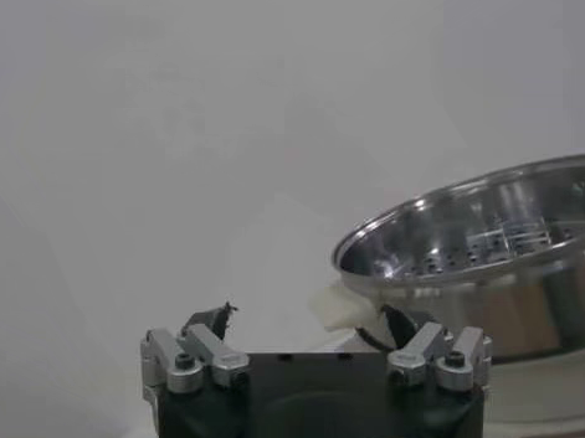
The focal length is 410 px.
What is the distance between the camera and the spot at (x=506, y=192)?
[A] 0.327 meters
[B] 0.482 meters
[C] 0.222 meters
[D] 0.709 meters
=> B
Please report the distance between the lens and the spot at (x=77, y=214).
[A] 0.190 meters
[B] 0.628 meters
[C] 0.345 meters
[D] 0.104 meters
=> B
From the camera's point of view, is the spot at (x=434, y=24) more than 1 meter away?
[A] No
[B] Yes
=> A
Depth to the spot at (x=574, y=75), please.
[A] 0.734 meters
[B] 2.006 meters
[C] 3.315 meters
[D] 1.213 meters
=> A
